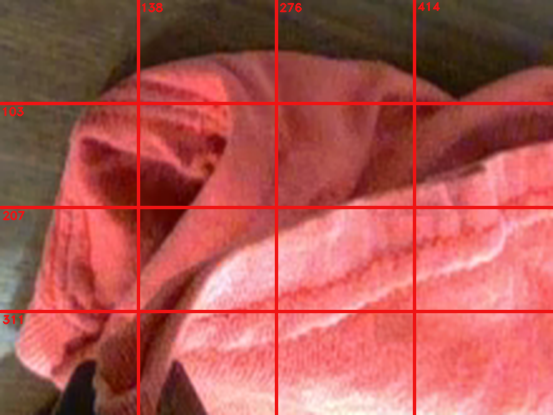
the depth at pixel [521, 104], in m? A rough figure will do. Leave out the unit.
0.17
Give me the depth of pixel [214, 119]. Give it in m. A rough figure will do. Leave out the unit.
0.15
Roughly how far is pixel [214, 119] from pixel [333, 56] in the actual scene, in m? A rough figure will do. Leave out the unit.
0.04
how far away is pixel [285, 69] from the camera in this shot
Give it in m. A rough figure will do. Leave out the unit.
0.16
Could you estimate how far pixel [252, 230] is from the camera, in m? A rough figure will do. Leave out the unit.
0.14
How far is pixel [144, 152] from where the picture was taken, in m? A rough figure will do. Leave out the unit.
0.15
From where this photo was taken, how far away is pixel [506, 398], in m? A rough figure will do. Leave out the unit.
0.19
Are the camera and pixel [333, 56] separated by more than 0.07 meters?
yep
